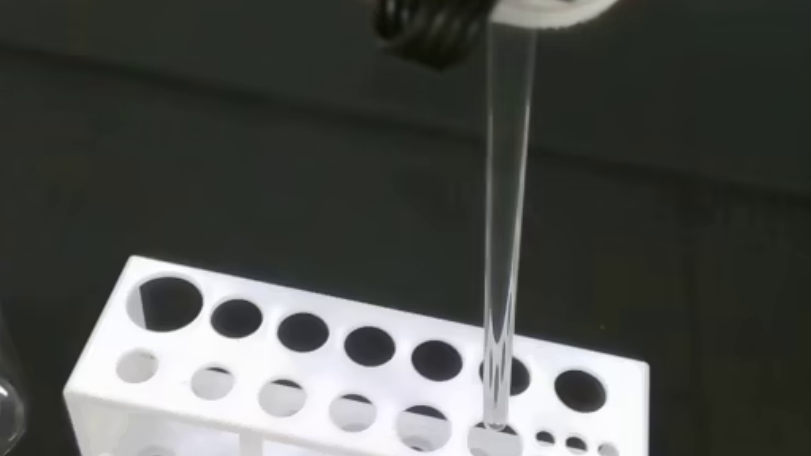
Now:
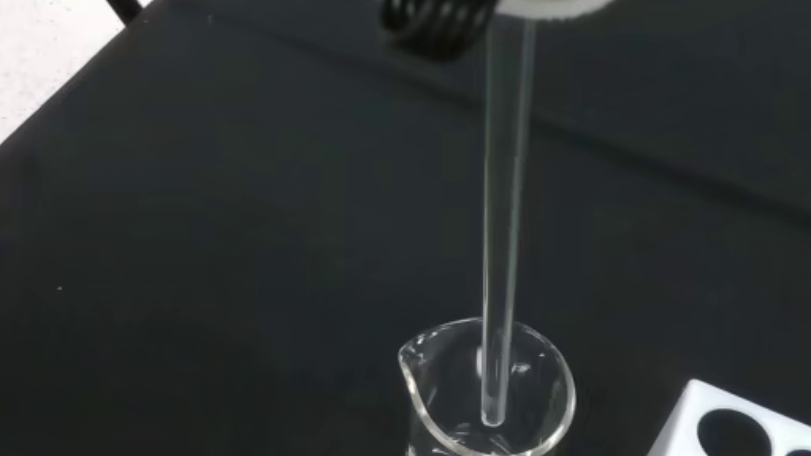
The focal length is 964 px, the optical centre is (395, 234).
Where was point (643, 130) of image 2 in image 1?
[172, 52]
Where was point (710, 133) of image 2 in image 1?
[238, 47]
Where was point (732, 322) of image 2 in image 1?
[249, 214]
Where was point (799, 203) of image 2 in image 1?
[319, 98]
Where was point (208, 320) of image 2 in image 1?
out of view
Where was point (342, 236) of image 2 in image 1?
out of view
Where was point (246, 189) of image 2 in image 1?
out of view
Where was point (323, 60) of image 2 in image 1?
out of view
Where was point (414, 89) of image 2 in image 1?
out of view
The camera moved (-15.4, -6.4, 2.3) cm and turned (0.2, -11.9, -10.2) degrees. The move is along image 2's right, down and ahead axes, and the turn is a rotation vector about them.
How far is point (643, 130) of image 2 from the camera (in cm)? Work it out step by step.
Same point in image 1: (172, 52)
Lens distortion: small
Without the rotation = (172, 52) rotated by (-0.2, 11.9, 10.2) degrees = (409, 41)
Shift in x = 409 - 643 = -234 px
Pixels from centre = 409 - 395 = 14 px
Depth = (focal length * move right - pixels from centre * move ahead) / shift = (964 * (-15.4) - 14 * 2.3) / (-234) = (-14845.6 - 32.2) / (-234) = -14877.8 / (-234) = 63.6 cm
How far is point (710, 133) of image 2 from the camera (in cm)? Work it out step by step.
Same point in image 1: (238, 47)
Lens distortion: small
Without the rotation = (238, 47) rotated by (-0.2, 11.9, 10.2) degrees = (473, 45)
Shift in x = 473 - 710 = -237 px
Pixels from centre = 473 - 395 = 78 px
Depth = (focal length * move right - pixels from centre * move ahead) / shift = (964 * (-15.4) - 78 * 2.3) / (-237) = (-14845.6 - 179.4) / (-237) = -15025 / (-237) = 63.4 cm
